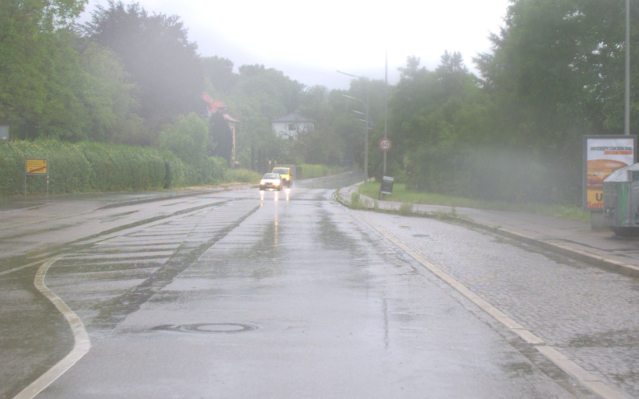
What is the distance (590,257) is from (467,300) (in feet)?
29.1

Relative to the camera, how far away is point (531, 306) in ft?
49.0

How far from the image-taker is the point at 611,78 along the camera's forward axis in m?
46.4

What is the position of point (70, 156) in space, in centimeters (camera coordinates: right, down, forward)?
(-1059, -179, 5331)

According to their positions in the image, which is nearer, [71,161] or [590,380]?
[590,380]

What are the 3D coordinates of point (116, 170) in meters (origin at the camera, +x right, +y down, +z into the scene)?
(-10.73, -1.53, 66.20)

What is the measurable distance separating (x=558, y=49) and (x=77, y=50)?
38786 mm

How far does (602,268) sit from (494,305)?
279 inches

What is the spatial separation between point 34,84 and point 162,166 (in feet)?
43.8

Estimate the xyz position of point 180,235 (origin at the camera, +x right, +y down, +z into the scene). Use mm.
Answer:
(-3135, 805, 28250)

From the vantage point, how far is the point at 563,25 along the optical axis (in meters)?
44.1

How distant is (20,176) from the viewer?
51.9 meters

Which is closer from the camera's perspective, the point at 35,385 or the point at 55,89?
the point at 35,385

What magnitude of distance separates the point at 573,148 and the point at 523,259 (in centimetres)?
2640

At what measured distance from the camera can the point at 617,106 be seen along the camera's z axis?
42.5 m

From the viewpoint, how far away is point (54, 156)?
53.1m

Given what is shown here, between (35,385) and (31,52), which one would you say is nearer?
(35,385)

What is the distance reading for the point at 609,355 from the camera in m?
11.0

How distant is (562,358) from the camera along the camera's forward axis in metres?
10.6

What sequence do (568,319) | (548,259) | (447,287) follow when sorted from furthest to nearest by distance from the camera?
1. (548,259)
2. (447,287)
3. (568,319)

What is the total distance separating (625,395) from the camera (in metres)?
8.92

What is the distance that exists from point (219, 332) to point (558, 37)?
35169mm

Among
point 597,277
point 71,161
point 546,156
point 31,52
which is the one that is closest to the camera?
point 597,277
